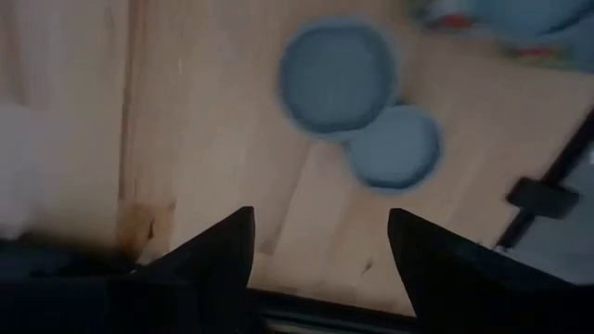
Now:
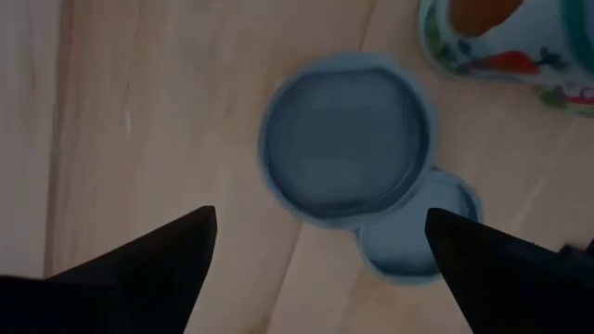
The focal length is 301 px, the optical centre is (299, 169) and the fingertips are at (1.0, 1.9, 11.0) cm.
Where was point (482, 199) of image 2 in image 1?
[450, 135]
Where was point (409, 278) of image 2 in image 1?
[387, 187]
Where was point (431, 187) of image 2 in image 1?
[402, 118]
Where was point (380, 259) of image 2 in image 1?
[366, 171]
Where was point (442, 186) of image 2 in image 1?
[413, 118]
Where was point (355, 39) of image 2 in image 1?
[351, 6]
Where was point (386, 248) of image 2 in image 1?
[371, 167]
